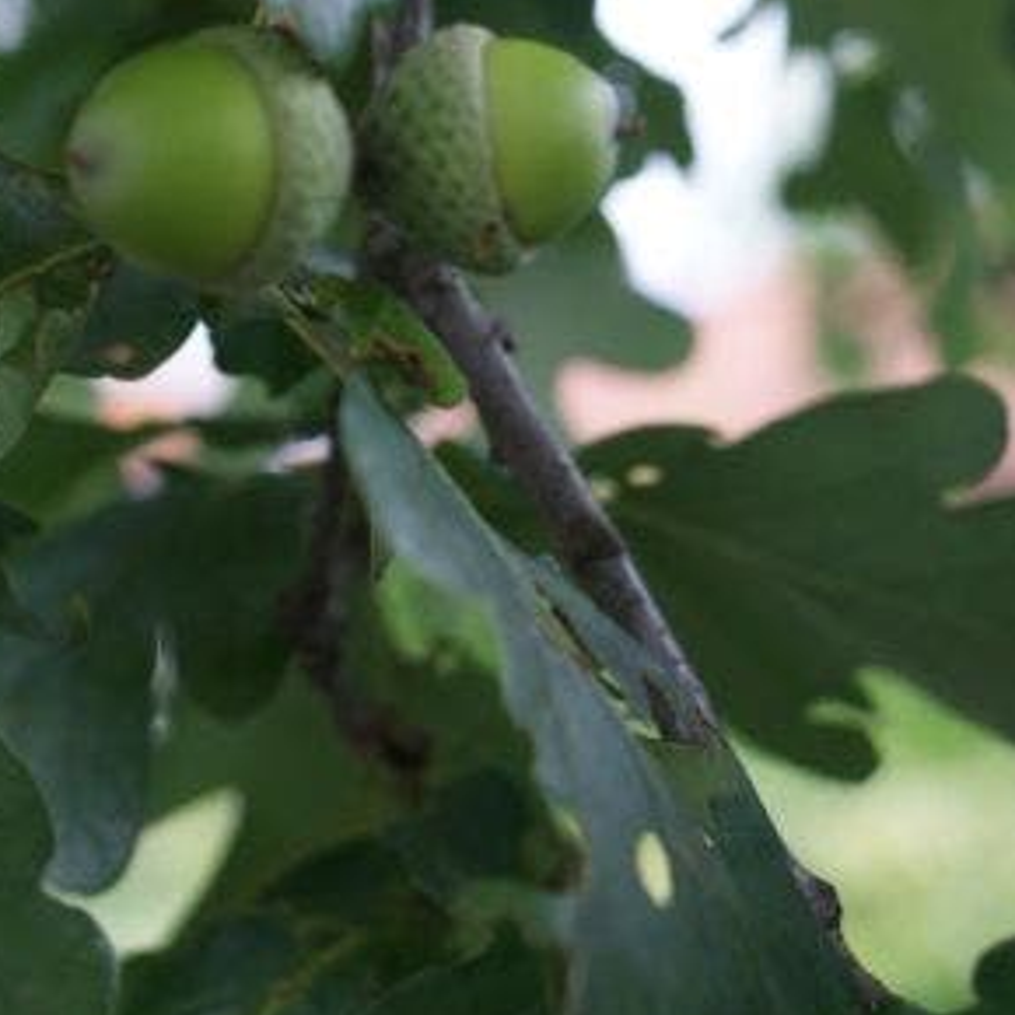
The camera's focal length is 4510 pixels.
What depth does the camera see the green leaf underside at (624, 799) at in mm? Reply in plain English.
Its depth is about 343 millimetres.
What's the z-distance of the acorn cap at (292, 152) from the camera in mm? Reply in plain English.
Estimated at 345 millimetres.
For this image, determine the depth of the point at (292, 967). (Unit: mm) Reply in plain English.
Around 472 millimetres.
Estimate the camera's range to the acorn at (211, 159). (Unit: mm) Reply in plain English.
Its depth is about 341 millimetres.
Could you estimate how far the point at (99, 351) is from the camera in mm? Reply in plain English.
Looks like 393 millimetres.
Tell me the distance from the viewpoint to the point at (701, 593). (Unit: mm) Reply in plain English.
Depth: 474 millimetres.
